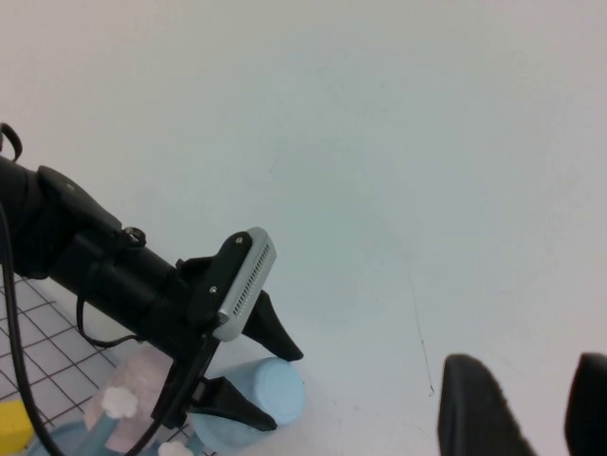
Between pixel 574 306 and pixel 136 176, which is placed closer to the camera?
pixel 574 306

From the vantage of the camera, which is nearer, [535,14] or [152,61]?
[535,14]

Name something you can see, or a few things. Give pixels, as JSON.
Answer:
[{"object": "cup", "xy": [270, 391]}]

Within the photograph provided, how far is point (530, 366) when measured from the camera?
0.435 m

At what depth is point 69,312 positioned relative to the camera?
652 millimetres

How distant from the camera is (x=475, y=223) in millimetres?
433

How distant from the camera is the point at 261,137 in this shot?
0.504 m

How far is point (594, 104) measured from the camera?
382mm

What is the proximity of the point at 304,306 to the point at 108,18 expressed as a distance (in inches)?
13.04

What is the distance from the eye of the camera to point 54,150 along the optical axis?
0.619 meters

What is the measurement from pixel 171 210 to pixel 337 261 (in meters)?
0.181

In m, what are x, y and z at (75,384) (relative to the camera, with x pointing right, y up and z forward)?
(-0.222, -0.150, 0.581)

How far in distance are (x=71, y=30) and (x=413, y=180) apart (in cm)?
37.5

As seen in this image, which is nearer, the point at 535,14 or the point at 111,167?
the point at 535,14

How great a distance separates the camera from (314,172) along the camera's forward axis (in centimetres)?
48.7

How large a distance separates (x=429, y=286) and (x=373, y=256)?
51 mm

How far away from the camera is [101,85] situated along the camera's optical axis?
1.882ft

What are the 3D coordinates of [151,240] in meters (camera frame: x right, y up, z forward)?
(-0.148, -0.006, 0.584)
